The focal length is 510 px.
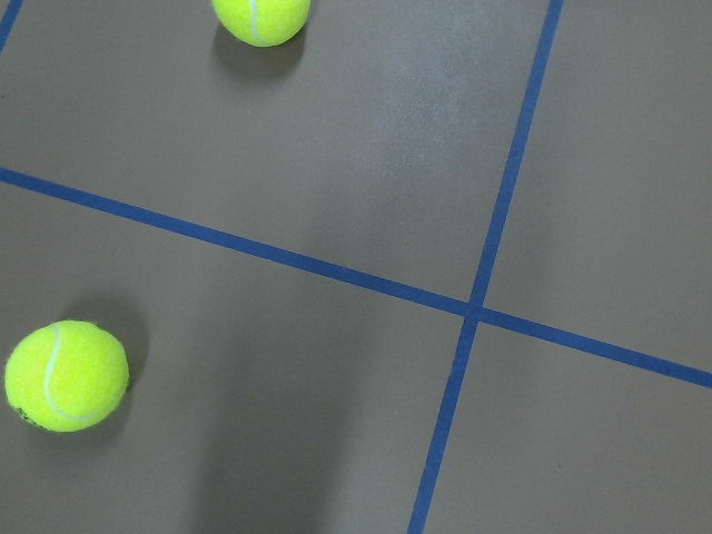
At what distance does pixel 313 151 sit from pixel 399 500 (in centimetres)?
25.2

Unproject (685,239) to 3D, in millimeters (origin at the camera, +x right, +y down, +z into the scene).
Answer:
(236, -18, 367)

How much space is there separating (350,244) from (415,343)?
84 mm

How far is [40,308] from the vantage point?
366 millimetres

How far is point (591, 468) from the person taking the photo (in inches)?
13.64

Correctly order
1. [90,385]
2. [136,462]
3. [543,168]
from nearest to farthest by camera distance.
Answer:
[90,385]
[136,462]
[543,168]

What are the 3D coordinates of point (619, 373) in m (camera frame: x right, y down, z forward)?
(0.182, 0.075, 0.355)

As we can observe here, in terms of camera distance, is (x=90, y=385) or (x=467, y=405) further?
(x=467, y=405)

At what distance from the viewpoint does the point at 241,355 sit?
0.360m

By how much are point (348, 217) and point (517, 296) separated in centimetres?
13.3

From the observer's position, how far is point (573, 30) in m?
0.390

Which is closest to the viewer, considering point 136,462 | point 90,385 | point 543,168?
point 90,385

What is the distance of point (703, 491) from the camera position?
34.4cm

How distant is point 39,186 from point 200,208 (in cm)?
12.1

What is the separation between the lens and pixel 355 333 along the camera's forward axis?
36.1 cm

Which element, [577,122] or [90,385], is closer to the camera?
[90,385]

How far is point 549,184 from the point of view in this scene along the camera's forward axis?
0.374 m

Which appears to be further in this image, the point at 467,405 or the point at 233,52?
the point at 233,52

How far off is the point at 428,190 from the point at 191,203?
0.173 metres

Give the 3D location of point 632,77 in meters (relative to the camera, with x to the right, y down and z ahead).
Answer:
(0.207, -0.141, 0.384)

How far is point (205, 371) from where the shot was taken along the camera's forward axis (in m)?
0.358

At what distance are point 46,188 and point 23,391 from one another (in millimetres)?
157

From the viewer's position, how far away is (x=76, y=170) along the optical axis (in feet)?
1.243
